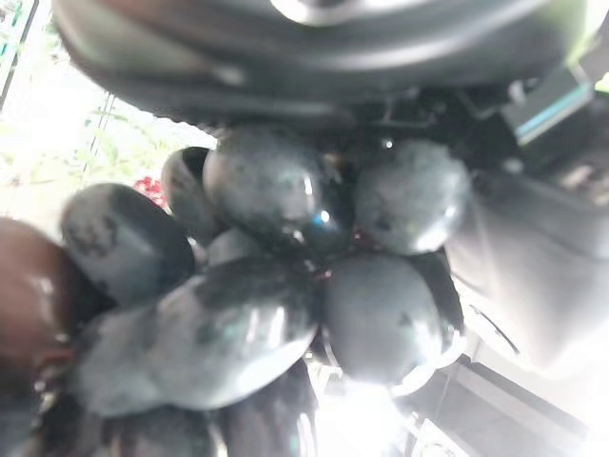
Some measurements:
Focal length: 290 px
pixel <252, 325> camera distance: 8 cm
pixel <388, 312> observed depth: 9 cm
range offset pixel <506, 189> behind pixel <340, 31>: 3 cm
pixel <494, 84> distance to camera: 8 cm
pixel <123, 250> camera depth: 8 cm
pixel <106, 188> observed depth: 8 cm
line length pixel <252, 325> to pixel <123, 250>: 4 cm
